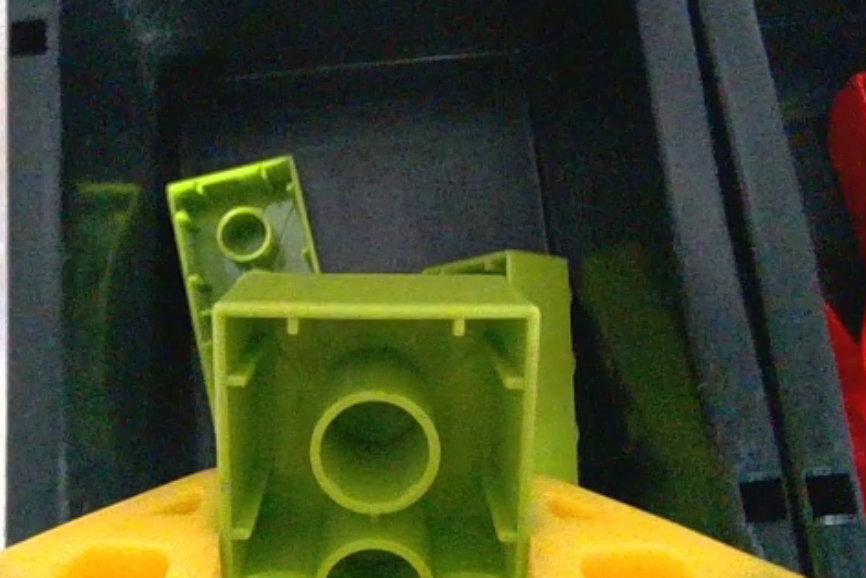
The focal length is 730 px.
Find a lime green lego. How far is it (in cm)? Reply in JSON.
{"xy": [413, 406], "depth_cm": 7.2}
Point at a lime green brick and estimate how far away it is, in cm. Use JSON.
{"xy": [239, 219], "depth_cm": 17.5}
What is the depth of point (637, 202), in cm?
13.2
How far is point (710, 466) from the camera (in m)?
0.115
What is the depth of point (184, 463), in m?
0.173
